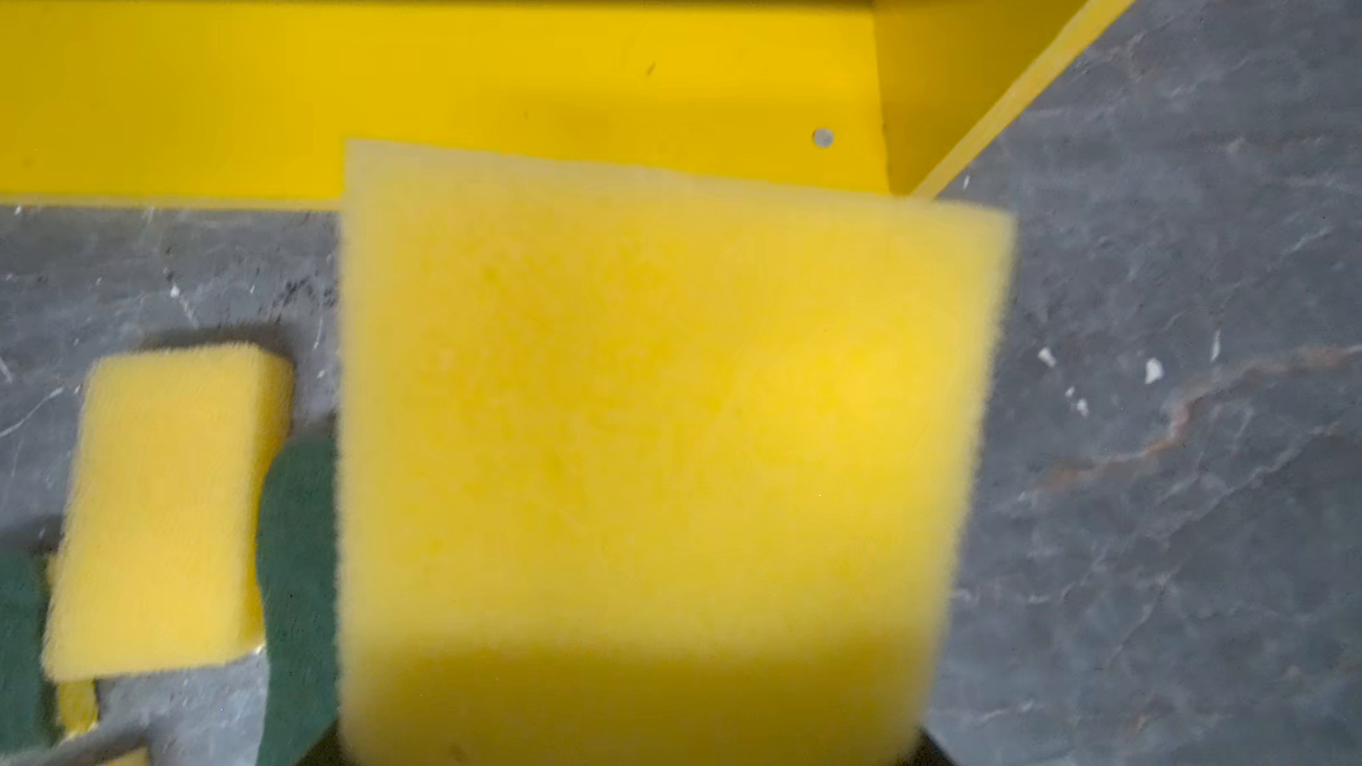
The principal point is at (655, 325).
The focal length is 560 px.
- Where is the yellow sponge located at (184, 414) located with respect to the camera? Answer as x, y, z in millimetres, with axes x forward, y right, z down.
= (225, -176, 29)
